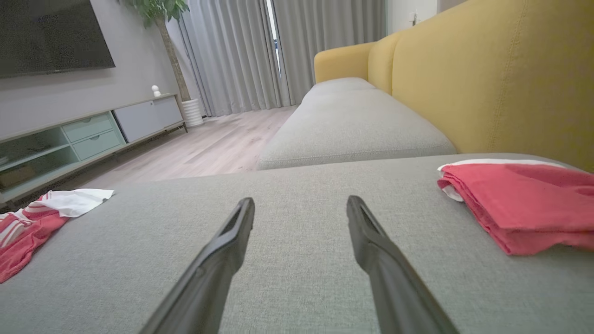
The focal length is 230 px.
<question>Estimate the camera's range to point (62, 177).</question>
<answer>198.2cm</answer>
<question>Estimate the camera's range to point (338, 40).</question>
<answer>319.2cm</answer>
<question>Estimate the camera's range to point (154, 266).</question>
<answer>25.9cm</answer>
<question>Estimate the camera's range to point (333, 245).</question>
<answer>24.3cm</answer>
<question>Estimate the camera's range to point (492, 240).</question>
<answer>22.0cm</answer>
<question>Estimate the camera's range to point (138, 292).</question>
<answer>23.1cm</answer>
